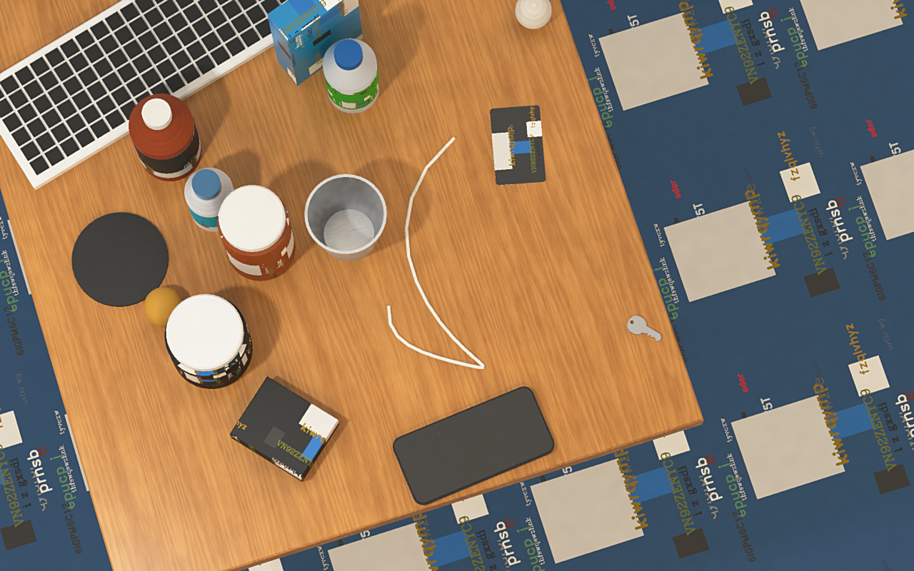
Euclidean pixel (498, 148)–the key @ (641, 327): 0.8 feet
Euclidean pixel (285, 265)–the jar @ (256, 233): 0.4 feet
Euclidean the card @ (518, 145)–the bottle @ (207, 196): 1.2 feet
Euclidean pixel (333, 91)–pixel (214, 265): 0.7 feet
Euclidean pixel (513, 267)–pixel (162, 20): 1.5 feet
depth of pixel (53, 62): 10.8 feet
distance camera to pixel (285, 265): 10.6 feet
